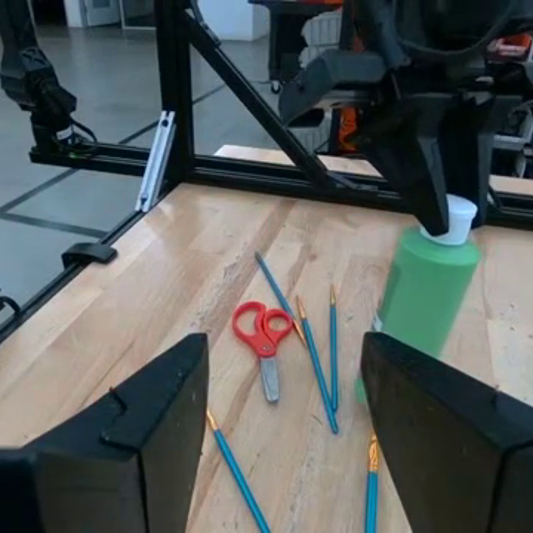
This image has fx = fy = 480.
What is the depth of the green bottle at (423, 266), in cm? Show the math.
Physical size ~ 4.6 cm
Edge pixels: (396, 256), (469, 285)
Size in the image = sqrt((469 - 396)**2 + (285 - 256)**2) = 79 px
Depth = focal length * physical size / size in the image = 480 * 4.6 / 79 = 27.9 cm
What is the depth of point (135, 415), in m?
0.066
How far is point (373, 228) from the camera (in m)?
0.616
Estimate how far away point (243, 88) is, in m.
0.646
